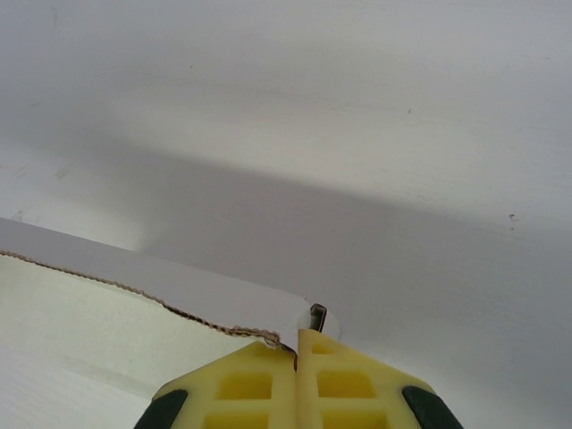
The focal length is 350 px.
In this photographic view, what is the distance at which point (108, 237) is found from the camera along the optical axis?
258mm

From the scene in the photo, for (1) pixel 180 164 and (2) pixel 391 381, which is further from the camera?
(1) pixel 180 164

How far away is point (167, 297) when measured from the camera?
0.099m

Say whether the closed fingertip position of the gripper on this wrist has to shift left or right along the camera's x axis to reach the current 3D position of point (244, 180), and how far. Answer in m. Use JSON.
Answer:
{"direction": "left", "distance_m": 0.032}

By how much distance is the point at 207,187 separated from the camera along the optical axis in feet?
0.835

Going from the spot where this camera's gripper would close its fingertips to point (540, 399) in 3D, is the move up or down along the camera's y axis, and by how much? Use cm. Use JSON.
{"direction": "down", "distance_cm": 5.3}

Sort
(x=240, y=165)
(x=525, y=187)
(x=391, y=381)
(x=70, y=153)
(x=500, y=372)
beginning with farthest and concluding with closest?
(x=70, y=153) → (x=240, y=165) → (x=525, y=187) → (x=500, y=372) → (x=391, y=381)

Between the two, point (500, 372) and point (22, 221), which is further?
point (22, 221)

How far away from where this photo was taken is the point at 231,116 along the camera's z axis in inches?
10.77

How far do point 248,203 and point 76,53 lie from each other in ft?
0.876

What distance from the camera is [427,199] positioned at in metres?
0.215

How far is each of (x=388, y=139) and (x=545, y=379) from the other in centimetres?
15.8

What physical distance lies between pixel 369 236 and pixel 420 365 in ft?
0.250

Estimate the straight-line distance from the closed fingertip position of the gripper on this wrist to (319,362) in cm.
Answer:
2.1

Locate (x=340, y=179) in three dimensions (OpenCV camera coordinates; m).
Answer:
(0.035, -0.024, 0.233)

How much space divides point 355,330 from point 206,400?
14.8 cm

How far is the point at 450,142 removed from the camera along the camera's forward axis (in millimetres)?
225

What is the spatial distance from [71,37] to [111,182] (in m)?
0.200

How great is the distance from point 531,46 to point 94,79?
14.28 inches

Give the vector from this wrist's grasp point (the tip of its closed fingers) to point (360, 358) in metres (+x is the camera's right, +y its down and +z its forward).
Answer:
(0.015, -0.004, -0.018)

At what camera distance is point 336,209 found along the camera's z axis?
0.741ft

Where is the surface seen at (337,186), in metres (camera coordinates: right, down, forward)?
(0.033, -0.019, 0.232)

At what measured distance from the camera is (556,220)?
7.64 inches

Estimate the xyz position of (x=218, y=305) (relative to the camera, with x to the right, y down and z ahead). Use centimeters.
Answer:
(-1.9, 2.5, 9.5)

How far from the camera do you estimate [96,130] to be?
30.2 centimetres

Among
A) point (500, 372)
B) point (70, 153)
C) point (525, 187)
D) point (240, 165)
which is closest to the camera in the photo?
point (500, 372)

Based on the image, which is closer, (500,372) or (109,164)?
(500,372)
